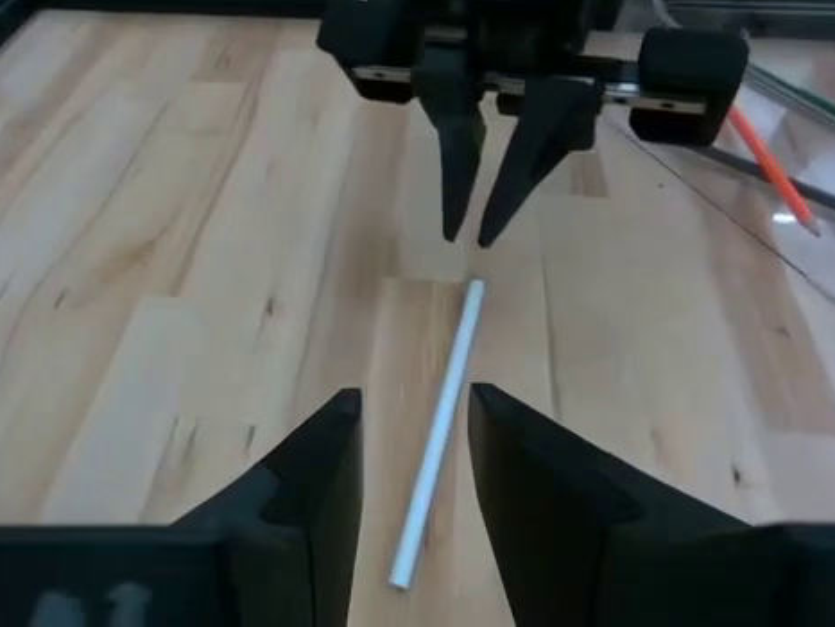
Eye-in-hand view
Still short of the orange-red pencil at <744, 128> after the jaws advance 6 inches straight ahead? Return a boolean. true
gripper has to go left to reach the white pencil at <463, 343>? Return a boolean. false
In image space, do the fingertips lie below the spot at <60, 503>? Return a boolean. False.
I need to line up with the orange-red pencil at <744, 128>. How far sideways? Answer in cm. Something like 24.7 centimeters right.
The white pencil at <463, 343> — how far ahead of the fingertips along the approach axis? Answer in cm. Around 17.7 centimeters forward.
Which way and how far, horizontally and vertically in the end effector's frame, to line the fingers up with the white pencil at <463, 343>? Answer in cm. You'd move 4.2 centimeters right and 6.2 centimeters down.
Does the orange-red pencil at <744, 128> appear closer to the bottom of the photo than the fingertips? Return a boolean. False.
